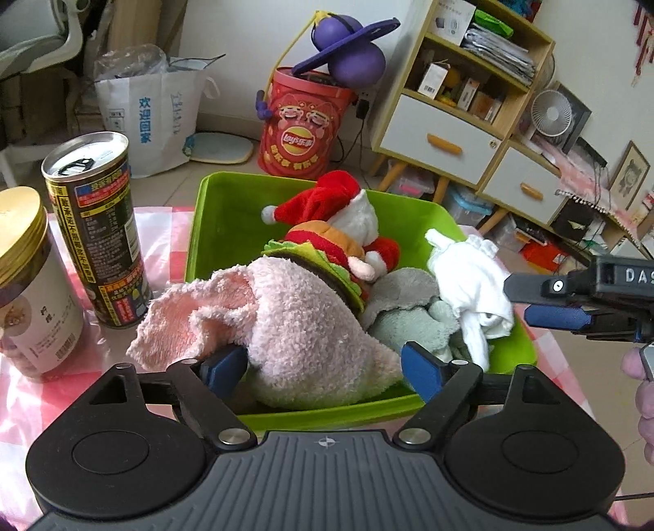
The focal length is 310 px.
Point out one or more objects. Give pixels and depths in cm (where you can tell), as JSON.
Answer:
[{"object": "pink fluffy cloth", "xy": [302, 322], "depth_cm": 13.0}, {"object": "desk", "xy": [159, 233], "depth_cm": 25.7}, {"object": "green bin", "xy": [213, 220]}, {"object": "gold-lidded jar", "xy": [30, 286]}, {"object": "dark can", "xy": [96, 228], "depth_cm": 12.8}]

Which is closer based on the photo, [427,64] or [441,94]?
[427,64]

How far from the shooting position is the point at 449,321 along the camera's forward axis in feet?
0.65

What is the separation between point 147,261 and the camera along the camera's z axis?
0.768ft

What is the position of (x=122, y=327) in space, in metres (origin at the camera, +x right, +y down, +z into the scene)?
(-0.151, 0.038, 0.188)

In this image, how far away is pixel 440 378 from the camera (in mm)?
102

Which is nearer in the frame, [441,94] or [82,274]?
[82,274]

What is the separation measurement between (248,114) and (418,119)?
0.64 meters

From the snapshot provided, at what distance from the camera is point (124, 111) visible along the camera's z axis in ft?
2.09

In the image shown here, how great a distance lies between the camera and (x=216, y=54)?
0.85 m

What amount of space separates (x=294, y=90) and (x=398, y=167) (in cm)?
40.4

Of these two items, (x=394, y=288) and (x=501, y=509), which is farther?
(x=394, y=288)

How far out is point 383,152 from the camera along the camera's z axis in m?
0.86

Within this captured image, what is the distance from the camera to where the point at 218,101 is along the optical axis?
98.6 cm

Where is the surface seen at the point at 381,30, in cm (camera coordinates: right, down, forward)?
(15.5, -68.3, 63.7)

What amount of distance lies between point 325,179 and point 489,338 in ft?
0.60

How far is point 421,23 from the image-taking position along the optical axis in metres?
0.58

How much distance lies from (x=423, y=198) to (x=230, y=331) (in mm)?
1079
